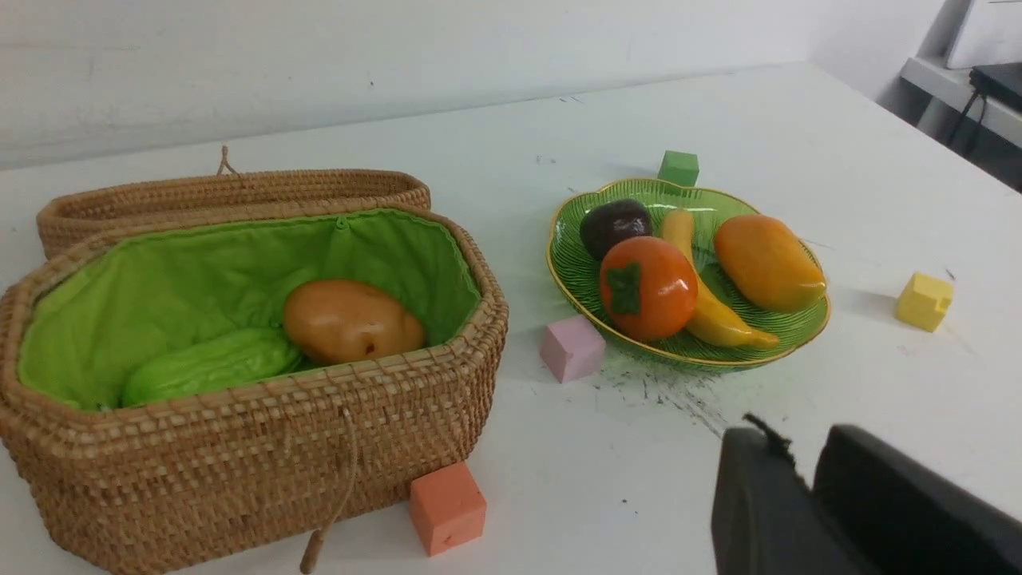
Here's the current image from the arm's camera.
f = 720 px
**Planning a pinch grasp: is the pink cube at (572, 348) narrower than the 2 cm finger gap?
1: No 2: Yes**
1

